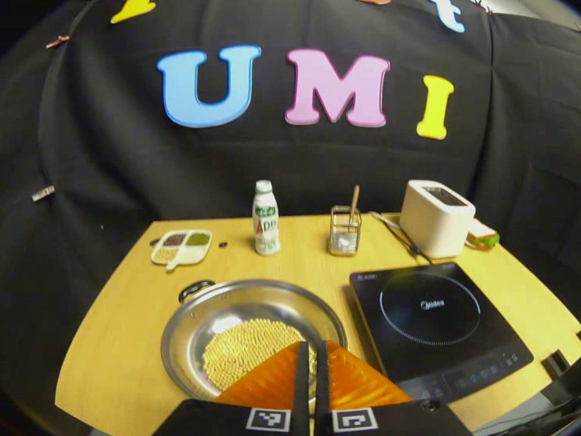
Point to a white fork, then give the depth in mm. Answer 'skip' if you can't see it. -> skip
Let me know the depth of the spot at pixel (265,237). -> about 627 mm
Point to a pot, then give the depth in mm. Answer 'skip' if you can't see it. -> (253,334), 379 mm
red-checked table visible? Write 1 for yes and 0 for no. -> 0
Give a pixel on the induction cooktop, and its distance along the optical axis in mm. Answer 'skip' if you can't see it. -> (438,317), 347 mm
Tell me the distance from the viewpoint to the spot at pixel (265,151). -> about 828 mm
